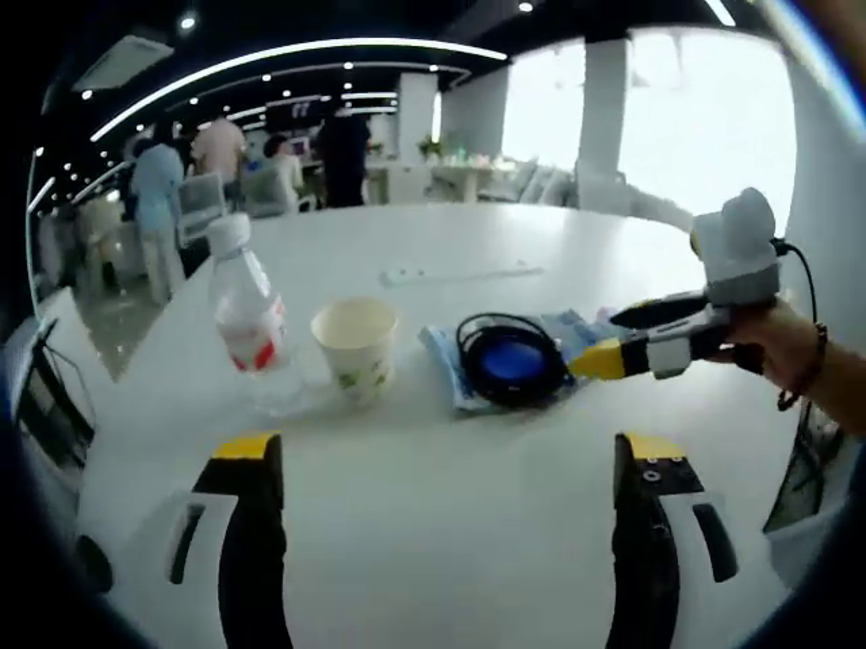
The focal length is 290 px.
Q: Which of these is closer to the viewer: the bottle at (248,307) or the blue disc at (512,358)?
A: bottle
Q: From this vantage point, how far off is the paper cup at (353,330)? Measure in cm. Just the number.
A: 23.9
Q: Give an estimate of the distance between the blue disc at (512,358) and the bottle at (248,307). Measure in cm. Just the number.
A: 24.3
